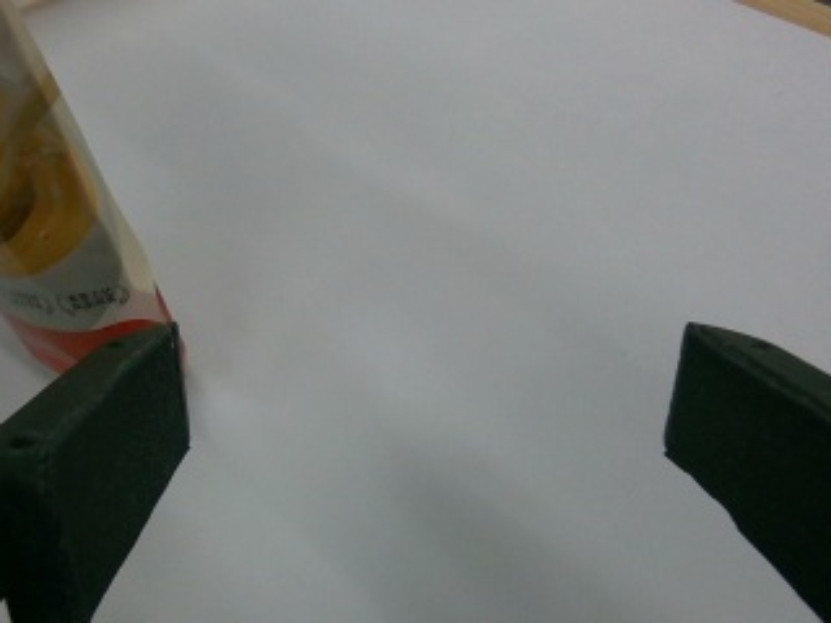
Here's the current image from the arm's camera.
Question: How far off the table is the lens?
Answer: 0.152 meters

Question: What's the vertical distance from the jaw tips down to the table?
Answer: 0.056 meters

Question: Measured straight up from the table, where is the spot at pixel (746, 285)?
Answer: 0.000 meters

